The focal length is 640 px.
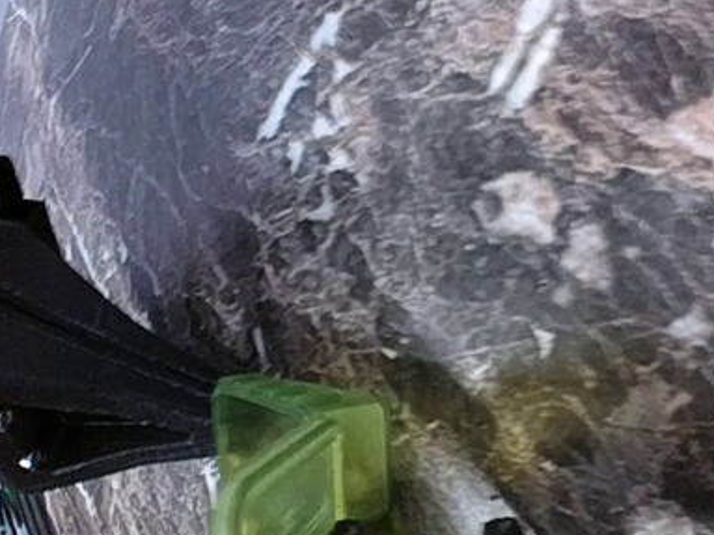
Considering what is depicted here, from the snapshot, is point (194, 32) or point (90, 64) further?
point (90, 64)

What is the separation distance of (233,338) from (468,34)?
101 mm

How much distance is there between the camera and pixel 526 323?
0.10 meters

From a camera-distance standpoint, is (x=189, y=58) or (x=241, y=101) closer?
(x=241, y=101)

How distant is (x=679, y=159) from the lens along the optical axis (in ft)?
0.27

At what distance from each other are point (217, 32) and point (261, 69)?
30 mm

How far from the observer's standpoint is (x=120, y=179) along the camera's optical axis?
23.1 cm

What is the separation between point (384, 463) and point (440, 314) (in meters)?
0.03

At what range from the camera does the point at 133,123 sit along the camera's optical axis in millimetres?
221

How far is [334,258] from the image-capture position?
0.454ft

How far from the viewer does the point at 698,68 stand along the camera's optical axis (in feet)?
0.26

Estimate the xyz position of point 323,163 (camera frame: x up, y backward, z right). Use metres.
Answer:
(0.023, -0.141, -0.008)

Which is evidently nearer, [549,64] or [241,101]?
[549,64]

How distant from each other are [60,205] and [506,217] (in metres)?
0.25

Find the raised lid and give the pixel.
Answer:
[289,491]

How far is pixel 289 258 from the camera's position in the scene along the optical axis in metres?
0.15

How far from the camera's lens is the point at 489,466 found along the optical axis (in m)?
0.11

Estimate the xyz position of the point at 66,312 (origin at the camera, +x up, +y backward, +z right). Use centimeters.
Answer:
(-1.1, -13.8, -6.8)
